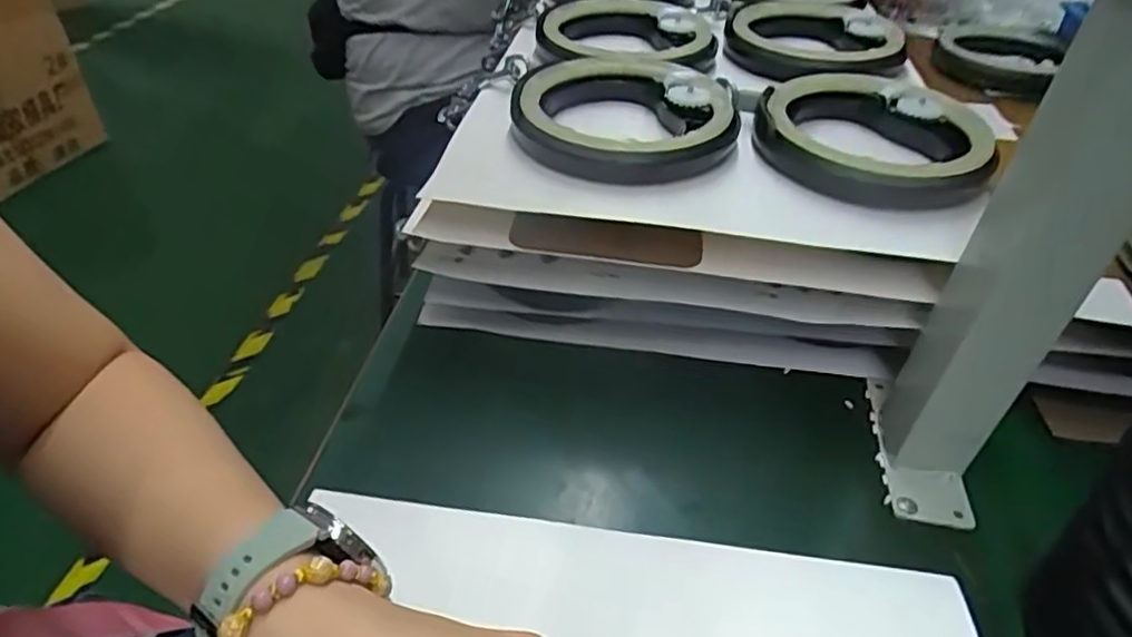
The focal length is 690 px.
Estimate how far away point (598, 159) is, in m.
0.40
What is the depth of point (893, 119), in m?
0.38
